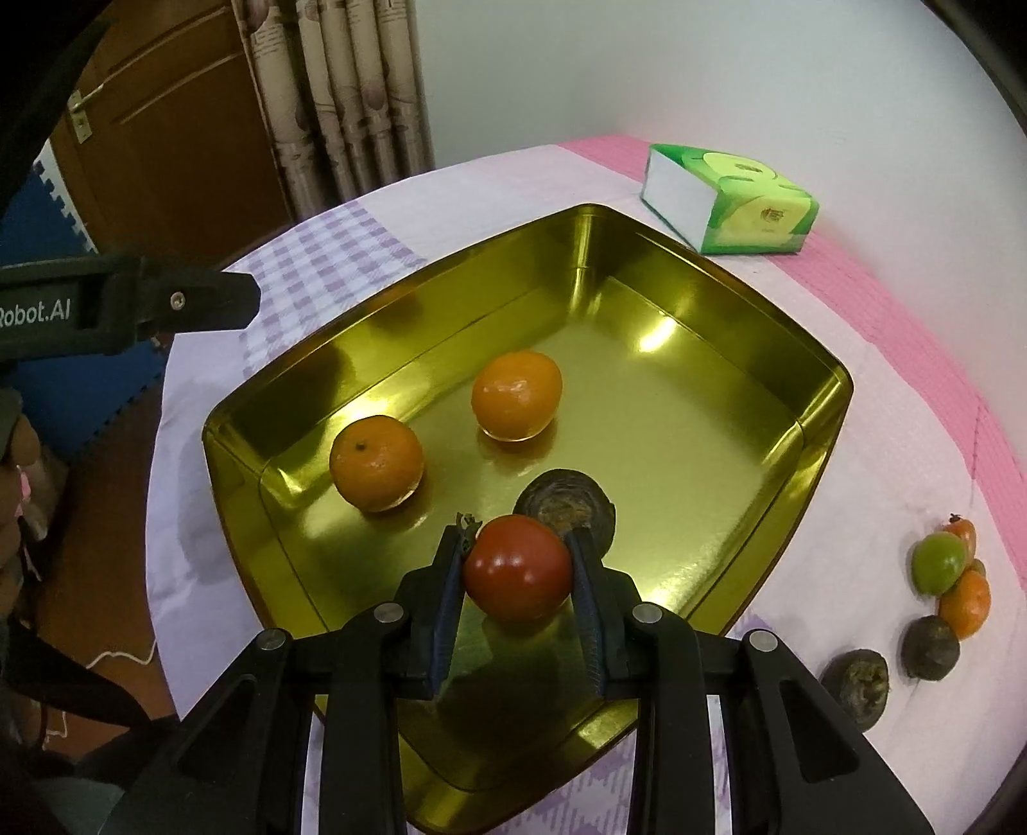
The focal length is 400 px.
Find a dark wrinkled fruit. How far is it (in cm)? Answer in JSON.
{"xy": [565, 505], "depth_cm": 13.2}
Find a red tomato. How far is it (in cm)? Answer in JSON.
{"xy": [517, 568], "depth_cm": 9.7}
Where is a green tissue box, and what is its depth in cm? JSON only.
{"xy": [732, 199], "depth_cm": 20.9}
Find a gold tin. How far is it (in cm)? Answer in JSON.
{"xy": [737, 449], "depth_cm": 16.6}
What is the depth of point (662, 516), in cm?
15.2
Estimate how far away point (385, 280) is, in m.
0.232
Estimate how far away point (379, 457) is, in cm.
13.8
